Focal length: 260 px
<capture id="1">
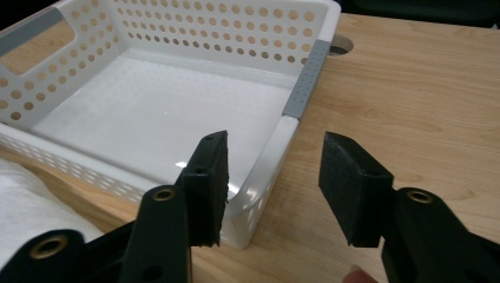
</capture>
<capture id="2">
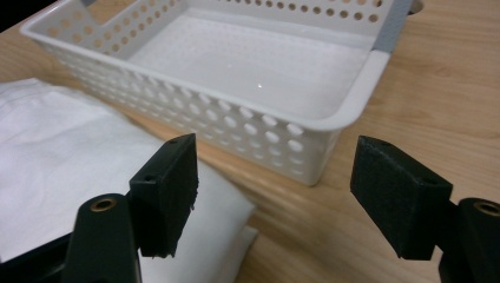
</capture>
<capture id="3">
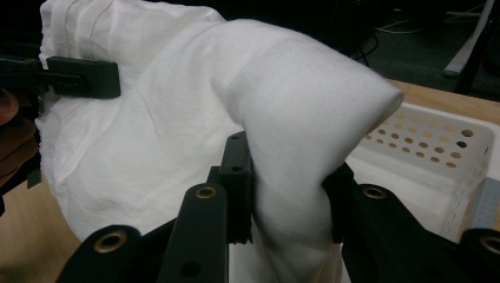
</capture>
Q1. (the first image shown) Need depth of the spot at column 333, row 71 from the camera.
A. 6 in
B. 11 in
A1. B

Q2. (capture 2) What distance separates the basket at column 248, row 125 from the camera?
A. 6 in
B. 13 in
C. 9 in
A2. A

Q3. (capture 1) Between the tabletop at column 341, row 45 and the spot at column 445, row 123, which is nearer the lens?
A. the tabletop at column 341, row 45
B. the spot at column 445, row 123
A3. B

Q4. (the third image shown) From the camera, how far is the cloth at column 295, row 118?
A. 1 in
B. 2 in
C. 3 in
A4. C

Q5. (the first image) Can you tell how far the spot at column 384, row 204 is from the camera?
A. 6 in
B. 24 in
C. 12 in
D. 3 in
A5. D

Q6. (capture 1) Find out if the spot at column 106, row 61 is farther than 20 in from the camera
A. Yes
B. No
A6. B

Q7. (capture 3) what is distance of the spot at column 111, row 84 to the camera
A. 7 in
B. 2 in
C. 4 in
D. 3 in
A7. A

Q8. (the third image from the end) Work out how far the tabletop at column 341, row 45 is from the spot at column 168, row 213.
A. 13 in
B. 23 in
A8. A

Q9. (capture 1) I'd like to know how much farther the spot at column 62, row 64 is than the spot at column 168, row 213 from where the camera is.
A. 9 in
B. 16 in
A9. A

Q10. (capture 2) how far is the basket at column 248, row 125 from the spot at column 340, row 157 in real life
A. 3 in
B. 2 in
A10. A

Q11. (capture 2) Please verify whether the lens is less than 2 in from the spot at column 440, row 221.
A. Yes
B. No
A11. B

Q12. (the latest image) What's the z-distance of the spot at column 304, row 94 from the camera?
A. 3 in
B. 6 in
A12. A

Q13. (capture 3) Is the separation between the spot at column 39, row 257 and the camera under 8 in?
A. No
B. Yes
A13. A

